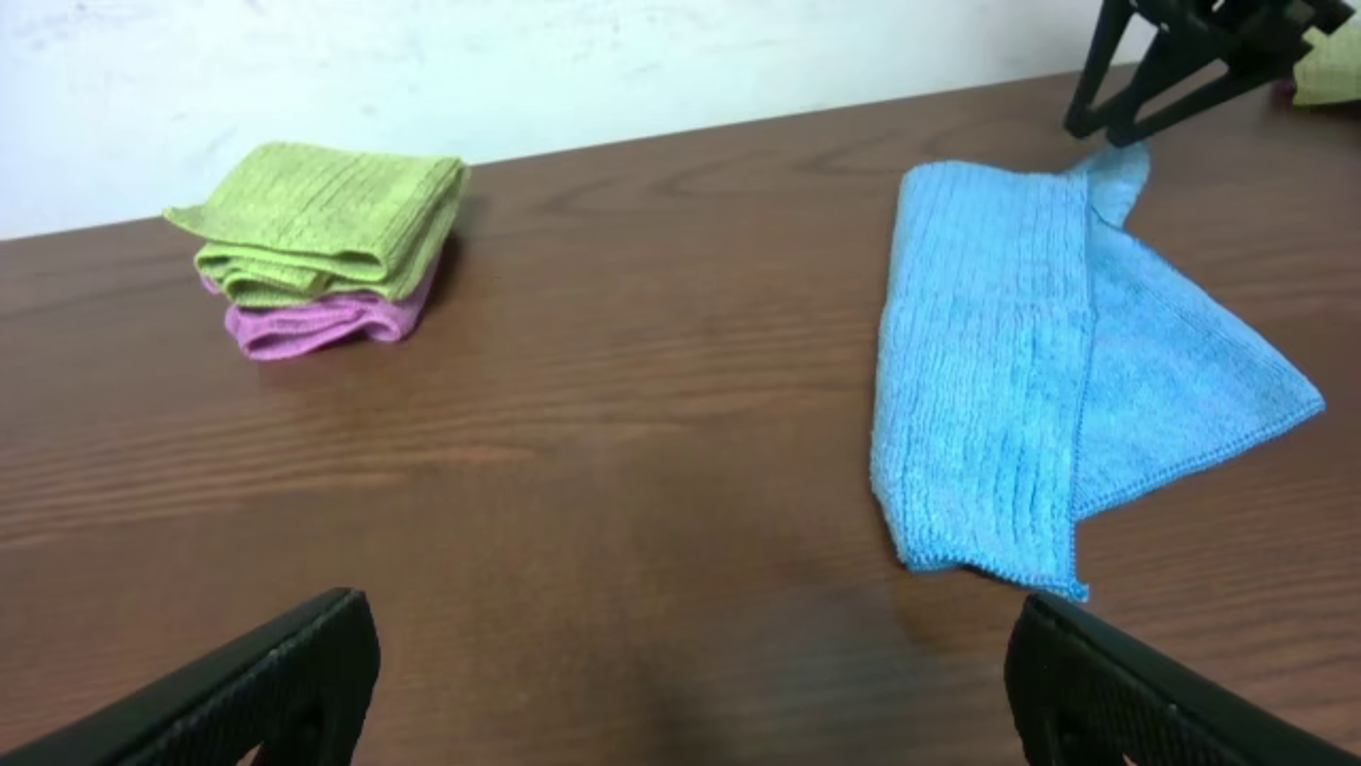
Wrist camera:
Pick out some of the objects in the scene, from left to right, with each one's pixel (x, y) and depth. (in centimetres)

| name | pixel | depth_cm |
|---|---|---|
| purple folded cloth | [262, 335] | 39.1 |
| green folded cloth | [292, 224] | 38.7 |
| blue cloth | [1043, 371] | 31.5 |

